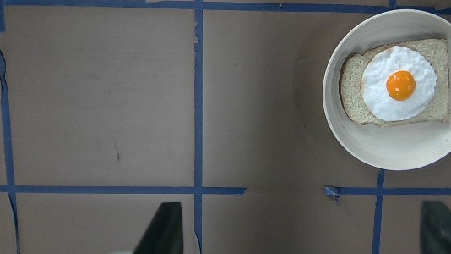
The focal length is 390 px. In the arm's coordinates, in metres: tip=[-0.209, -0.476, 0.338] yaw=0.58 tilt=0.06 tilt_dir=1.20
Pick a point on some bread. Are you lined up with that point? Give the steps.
Bread: pixel (432, 48)
Where the gripper would land: (266, 95)
Offset right in the picture ≈ 0.205 m
Offset up in the picture ≈ 0.055 m
Picture right, in the arm's axes = (cos(yaw), sin(yaw)) = (cos(0.58), sin(0.58)) = (0.836, 0.548)
Picture up, in the arm's axes = (-sin(yaw), cos(yaw)) = (-0.548, 0.836)
Move = offset right × picture right + offset up × picture up = 0.205 × (0.836, 0.548) + 0.055 × (-0.548, 0.836) = (0.141, 0.158) m
Goal = tip + move = (-0.209, -0.476) + (0.141, 0.158) = (-0.068, -0.318) m
Length of the move = √(0.141² + 0.158²) = 0.212 m
Lined up (within 0.02 m)? 0.212 ≥ 0.02, so no
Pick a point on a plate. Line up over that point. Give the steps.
Plate: pixel (406, 146)
Where the gripper would land: (266, 95)
Offset right in the picture ≈ 0.180 m
Offset up in the picture ≈ -0.072 m
Picture right, in the arm's axes = (cos(yaw), sin(yaw)) = (cos(0.58), sin(0.58)) = (0.836, 0.548)
Picture up, in the arm's axes = (-sin(yaw), cos(yaw)) = (-0.548, 0.836)
Move = offset right × picture right + offset up × picture up = 0.180 × (0.836, 0.548) + (-0.072) × (-0.548, 0.836) = (0.190, 0.038) m
Goal = tip + move = (-0.209, -0.476) + (0.190, 0.038) = (-0.019, -0.438) m
Length of the move = √(0.190² + 0.038²) = 0.194 m
Lined up before the move (within 0.02 m)? 0.194 ≥ 0.02, so no
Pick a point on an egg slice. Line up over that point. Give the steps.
Egg slice: pixel (399, 78)
Where the gripper would land: (266, 95)
Offset right in the picture ≈ 0.159 m
Offset up in the picture ≈ 0.020 m
Picture right, in the arm's axes = (cos(yaw), sin(yaw)) = (cos(0.58), sin(0.58)) = (0.836, 0.548)
Picture up, in the arm's axes = (-sin(yaw), cos(yaw)) = (-0.548, 0.836)
Move = offset right × picture right + offset up × picture up = 0.159 × (0.836, 0.548) + 0.020 × (-0.548, 0.836) = (0.122, 0.104) m
Goal = tip + move = (-0.209, -0.476) + (0.122, 0.104) = (-0.087, -0.372) m
Length of the move = √(0.122² + 0.104²) = 0.160 m
Lined up before the move (within 0.02 m)? 0.160 ≥ 0.02, so no
